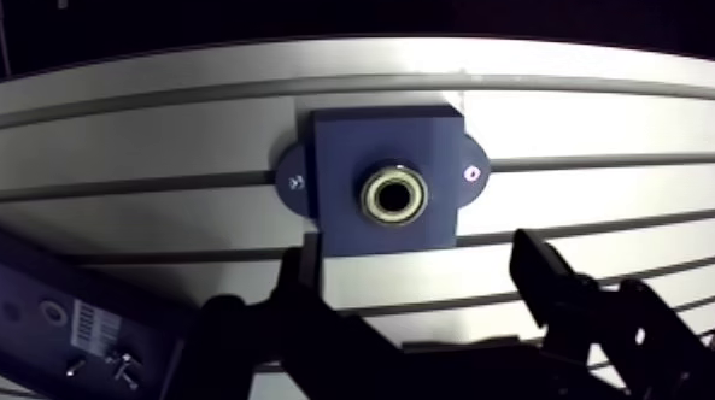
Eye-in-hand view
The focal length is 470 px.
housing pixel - [337, 157]
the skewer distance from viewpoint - skewer not visible
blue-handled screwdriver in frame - no
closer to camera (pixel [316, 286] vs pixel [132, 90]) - pixel [316, 286]
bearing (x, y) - [394, 195]
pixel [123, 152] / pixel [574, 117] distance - 0.264m
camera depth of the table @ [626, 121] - 0.258m
